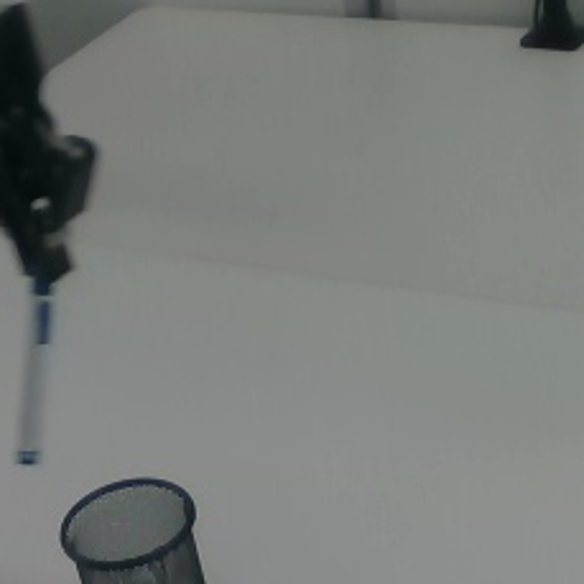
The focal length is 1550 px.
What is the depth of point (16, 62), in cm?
89.5
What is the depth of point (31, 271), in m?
0.996
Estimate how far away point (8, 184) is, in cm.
94.0
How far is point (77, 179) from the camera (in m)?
0.932
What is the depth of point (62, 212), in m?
0.938
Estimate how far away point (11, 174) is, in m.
0.933
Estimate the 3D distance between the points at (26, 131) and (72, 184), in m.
0.042
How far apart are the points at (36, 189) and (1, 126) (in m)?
0.048
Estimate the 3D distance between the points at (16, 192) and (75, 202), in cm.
3.6
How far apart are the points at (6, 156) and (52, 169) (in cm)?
3.2
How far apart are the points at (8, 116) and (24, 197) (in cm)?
5.4
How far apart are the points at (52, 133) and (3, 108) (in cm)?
3.1
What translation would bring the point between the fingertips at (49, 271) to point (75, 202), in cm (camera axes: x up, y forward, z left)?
4.0, -4.4, -2.4
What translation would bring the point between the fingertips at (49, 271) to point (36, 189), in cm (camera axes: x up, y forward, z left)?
4.7, -4.9, -0.1
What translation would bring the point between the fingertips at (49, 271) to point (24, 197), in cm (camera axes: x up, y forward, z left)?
4.2, -5.7, 0.5
